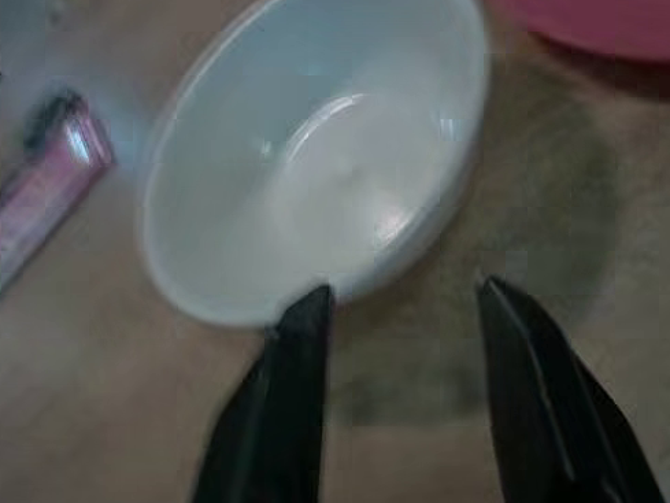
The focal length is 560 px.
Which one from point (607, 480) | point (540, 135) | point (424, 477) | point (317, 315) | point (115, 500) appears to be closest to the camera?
point (607, 480)

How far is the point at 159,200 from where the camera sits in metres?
0.23

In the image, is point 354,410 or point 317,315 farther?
point 354,410

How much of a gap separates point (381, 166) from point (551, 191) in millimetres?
66

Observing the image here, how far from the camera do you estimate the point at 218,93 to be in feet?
0.81

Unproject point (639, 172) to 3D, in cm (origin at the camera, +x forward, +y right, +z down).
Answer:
(17.1, 9.5, -2.5)

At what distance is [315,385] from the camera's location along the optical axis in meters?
0.08

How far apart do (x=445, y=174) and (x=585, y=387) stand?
3.56 inches

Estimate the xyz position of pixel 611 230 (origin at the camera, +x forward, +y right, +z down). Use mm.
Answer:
(168, 84, -6)

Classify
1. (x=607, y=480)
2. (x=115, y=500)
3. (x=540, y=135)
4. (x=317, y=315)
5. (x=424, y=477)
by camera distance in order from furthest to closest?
(x=115, y=500), (x=540, y=135), (x=424, y=477), (x=317, y=315), (x=607, y=480)

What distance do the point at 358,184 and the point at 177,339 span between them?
0.11 meters

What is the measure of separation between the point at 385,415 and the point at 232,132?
0.14 m

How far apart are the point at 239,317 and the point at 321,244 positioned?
62 millimetres

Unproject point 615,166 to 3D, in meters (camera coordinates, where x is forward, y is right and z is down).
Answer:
(0.176, 0.090, -0.027)

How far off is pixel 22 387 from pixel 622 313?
29.8cm

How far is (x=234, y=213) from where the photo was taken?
0.793 ft

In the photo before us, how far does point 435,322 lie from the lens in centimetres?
18.9

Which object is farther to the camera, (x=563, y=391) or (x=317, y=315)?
(x=317, y=315)

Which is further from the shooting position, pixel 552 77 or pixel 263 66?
pixel 263 66

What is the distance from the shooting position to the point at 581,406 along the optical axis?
2.81 inches

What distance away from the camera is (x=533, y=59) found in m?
0.21

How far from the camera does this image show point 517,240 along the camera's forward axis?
184mm

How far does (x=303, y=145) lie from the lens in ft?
0.82
